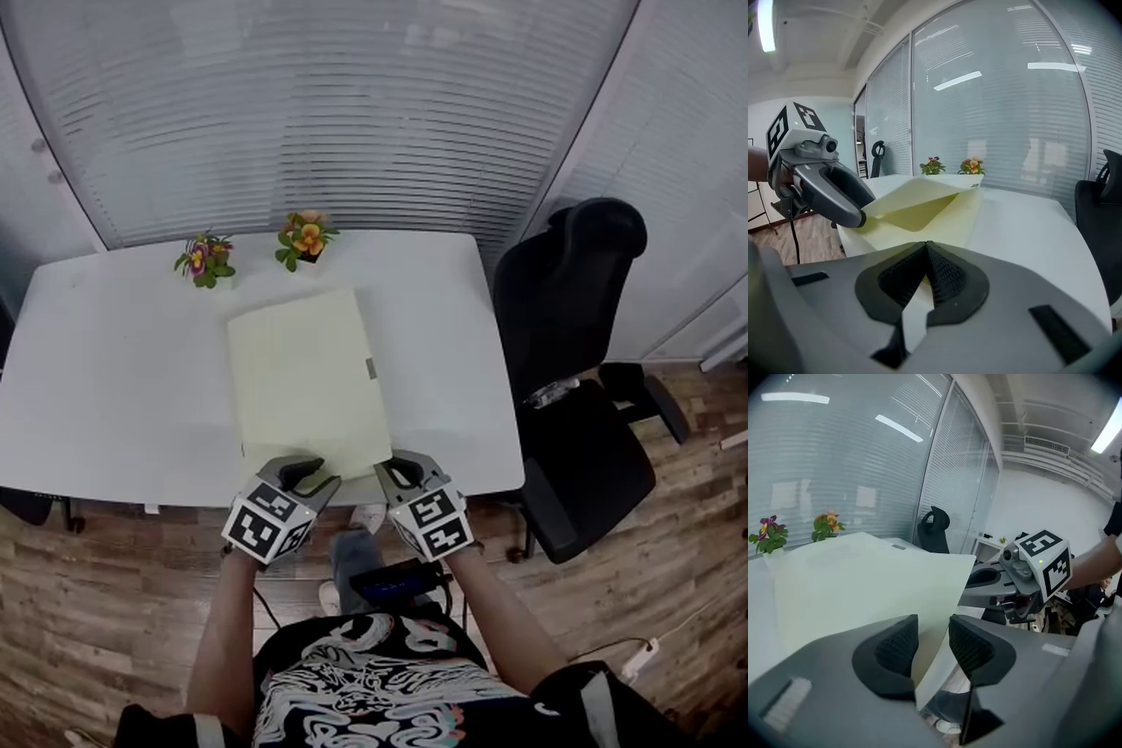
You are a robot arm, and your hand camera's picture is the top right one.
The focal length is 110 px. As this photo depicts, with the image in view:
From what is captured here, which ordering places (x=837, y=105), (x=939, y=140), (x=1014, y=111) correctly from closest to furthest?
(x=1014, y=111) < (x=939, y=140) < (x=837, y=105)

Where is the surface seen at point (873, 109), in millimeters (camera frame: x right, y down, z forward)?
(-815, -1057, 1172)

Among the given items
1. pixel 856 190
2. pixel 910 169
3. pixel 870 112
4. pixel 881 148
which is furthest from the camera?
pixel 870 112

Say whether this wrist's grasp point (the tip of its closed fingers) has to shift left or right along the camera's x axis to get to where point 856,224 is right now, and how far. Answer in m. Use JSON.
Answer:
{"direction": "left", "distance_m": 0.070}

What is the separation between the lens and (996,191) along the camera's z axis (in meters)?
0.481

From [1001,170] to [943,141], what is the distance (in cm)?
38.2

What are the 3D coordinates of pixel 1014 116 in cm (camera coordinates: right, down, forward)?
(37.7, -32.5, 40.5)

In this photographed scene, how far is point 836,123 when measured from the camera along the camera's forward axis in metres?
1.598

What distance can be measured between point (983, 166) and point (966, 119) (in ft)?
0.919

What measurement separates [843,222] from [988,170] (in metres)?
0.604

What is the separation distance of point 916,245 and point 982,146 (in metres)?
0.581

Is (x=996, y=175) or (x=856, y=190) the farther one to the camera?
(x=996, y=175)

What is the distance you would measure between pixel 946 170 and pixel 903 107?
27.52 inches

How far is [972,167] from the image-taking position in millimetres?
448

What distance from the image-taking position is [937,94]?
2.004 feet

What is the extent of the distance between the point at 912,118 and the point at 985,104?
564mm

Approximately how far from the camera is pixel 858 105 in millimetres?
1702

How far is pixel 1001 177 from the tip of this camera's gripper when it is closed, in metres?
0.547

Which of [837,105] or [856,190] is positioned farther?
[837,105]

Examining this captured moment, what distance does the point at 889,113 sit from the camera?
0.968 metres

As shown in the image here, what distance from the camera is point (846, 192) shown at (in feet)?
0.462

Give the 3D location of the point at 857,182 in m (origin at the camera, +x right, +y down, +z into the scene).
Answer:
(-0.116, -0.006, 0.143)

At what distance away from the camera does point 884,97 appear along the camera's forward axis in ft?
3.170

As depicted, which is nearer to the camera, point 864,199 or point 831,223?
point 864,199

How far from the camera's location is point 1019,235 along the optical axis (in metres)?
0.195

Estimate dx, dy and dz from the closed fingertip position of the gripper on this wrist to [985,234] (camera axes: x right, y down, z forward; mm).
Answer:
(124, 47, 110)

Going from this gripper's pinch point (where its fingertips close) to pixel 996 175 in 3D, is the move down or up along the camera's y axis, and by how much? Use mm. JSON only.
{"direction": "up", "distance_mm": 114}
